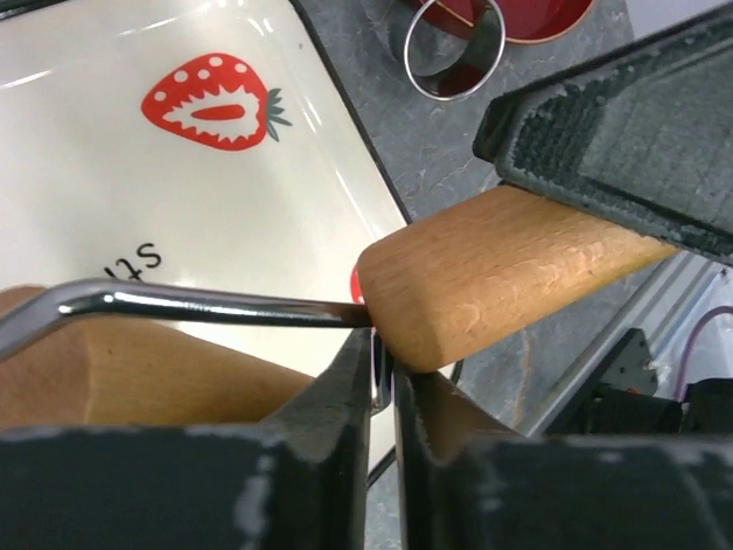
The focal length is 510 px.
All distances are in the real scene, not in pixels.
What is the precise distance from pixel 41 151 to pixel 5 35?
44mm

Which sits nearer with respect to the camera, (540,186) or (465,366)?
(540,186)

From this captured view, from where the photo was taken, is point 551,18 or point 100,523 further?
point 551,18

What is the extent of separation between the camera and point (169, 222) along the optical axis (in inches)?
9.13

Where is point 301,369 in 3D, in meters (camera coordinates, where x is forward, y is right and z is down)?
(0.268, -0.034, 0.050)

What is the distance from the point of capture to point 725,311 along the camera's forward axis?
0.565 metres

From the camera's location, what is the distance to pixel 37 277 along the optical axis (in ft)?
0.670

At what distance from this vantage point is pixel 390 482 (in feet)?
0.992

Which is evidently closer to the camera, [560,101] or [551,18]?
[560,101]

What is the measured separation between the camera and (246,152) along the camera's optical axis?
252 millimetres

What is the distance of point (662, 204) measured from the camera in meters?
0.076

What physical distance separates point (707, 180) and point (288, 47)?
235 mm

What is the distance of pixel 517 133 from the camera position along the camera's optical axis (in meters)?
0.076

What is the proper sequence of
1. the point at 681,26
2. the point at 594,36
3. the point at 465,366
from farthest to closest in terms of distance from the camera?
the point at 594,36 > the point at 465,366 > the point at 681,26

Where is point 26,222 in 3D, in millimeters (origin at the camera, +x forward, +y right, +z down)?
(203, -133, -21)

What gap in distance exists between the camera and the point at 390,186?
297mm

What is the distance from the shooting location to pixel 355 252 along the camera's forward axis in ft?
0.939

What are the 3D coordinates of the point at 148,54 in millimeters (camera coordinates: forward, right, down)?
(227, -96, -98)

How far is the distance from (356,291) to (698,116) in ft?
0.733

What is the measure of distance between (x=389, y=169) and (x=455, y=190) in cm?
5.6

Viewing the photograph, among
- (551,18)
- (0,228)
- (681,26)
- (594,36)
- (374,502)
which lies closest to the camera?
(681,26)

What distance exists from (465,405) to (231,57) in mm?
219

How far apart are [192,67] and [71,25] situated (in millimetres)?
48
